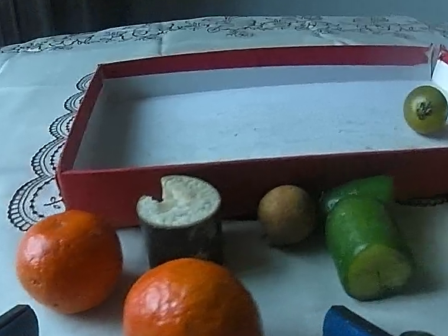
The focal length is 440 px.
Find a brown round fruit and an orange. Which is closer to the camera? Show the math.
Brown round fruit: at (288, 209), depth ≈ 18.7 cm
Orange: at (190, 316), depth ≈ 12.0 cm
Depths: 12.0 < 18.7
Answer: orange
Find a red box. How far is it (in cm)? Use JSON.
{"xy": [249, 121], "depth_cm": 30.4}
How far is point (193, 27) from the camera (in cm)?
57.4
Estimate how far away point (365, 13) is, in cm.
105.8
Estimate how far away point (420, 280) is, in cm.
17.1
